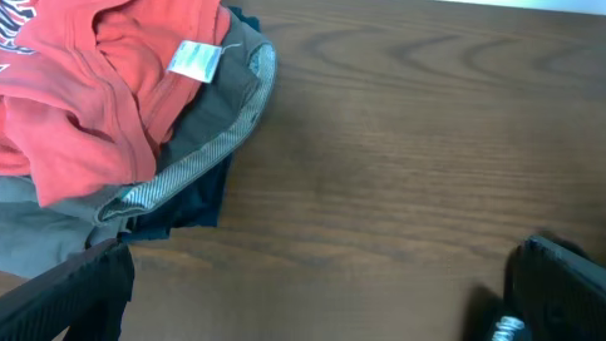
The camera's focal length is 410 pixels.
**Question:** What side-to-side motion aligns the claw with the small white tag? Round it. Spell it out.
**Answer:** Four inches left.

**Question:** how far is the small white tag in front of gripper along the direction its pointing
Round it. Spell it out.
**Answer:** Nine inches.

